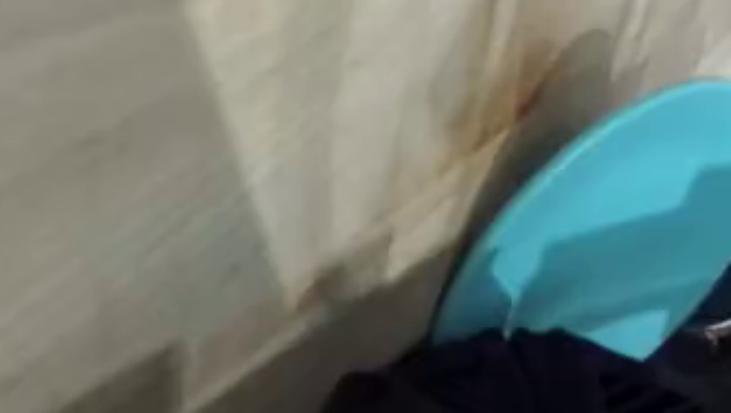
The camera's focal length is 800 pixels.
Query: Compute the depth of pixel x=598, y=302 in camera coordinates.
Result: From where the picture was taken, pixel x=598, y=302 is about 21.5cm away.
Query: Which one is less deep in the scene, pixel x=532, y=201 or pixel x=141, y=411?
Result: When pixel x=532, y=201 and pixel x=141, y=411 are compared by distance to the camera, the closer is pixel x=141, y=411.
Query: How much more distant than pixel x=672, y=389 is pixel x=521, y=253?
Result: The depth offset of pixel x=521, y=253 relative to pixel x=672, y=389 is 2.6cm.
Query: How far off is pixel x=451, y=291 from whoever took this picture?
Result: Measured from the camera, pixel x=451, y=291 is 18.0cm away.
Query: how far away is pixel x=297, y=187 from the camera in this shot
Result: The depth of pixel x=297, y=187 is 10.6cm.
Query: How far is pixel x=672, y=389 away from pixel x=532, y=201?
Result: distance from pixel x=672, y=389 to pixel x=532, y=201 is roughly 5.1cm
